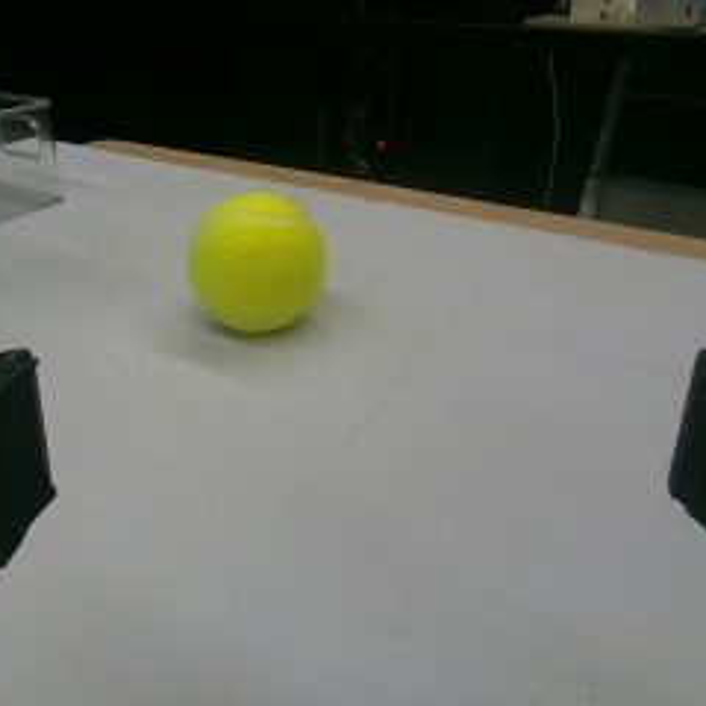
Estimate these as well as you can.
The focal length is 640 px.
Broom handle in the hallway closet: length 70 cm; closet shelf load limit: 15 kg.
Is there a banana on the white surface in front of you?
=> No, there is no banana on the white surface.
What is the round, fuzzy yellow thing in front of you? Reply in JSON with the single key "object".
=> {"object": "tennis ball"}
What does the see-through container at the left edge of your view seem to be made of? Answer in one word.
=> Plastic
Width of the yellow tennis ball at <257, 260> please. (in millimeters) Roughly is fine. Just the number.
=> 61
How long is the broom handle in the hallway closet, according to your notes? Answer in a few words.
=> 70 cm long
